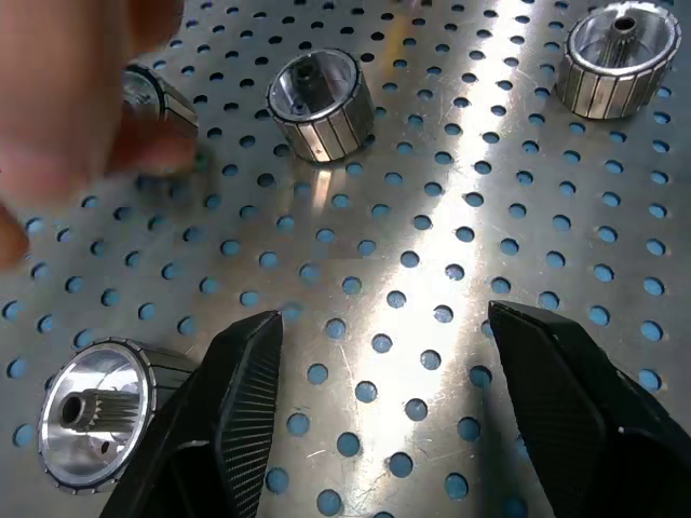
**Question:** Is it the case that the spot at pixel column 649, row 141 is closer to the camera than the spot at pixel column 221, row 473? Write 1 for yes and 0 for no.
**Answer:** 0

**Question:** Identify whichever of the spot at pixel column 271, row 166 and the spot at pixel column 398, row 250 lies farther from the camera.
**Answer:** The spot at pixel column 271, row 166

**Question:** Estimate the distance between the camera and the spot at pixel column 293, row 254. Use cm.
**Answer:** 14.1 cm

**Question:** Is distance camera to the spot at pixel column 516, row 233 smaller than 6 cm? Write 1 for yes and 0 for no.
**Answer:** 0

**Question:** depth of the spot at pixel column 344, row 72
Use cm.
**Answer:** 14.9 cm

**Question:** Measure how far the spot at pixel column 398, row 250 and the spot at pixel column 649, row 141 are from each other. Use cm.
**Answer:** 9.9 cm

